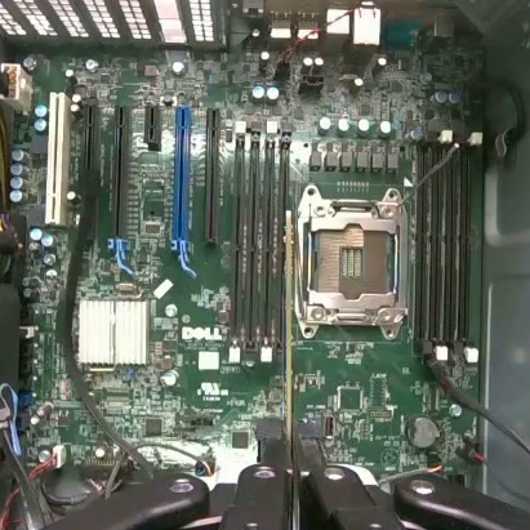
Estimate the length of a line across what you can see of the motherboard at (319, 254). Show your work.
Real size ≈ 31.1 cm
Opposite edges: (27, 254), (480, 254)
Size in the image = 480 - 27 = 453 px
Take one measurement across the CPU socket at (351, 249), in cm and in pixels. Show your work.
Real size ≈ 8.6 cm
Opposite edges: (351, 325), (352, 199)
Size in the image = √((352 - 351)² + (325 - 199)²) = 126 px
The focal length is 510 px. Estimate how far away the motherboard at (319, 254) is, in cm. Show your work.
Depth = focal length × real size / size in the image = 510 × 31.1 / 453 = 35.0 cm
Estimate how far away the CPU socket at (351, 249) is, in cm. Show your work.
Depth = focal length × real size / size in the image = 510 × 8.6 / 126 = 34.8 cm
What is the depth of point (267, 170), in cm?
34.7
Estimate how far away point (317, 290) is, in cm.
34.6
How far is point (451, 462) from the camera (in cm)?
35.1
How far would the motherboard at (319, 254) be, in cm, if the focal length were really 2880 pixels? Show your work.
Depth = focal length × real size / size in the image = 2880 × 31.1 / 453 = 197.7 cm
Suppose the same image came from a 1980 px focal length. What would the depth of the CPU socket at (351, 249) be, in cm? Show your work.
Depth = focal length × real size / size in the image = 1980 × 8.6 / 126 = 135.1 cm
